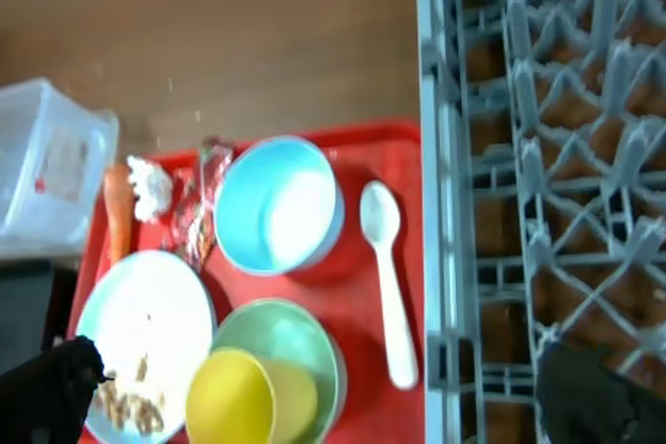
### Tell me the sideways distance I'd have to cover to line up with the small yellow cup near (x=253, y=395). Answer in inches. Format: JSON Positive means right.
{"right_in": -1.8}

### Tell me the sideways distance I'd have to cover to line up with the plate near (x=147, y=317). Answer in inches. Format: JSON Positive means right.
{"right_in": -6.7}

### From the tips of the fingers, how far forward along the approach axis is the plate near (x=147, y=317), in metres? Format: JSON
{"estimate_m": 0.305}

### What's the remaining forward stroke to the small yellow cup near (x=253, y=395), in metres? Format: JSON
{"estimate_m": 0.177}

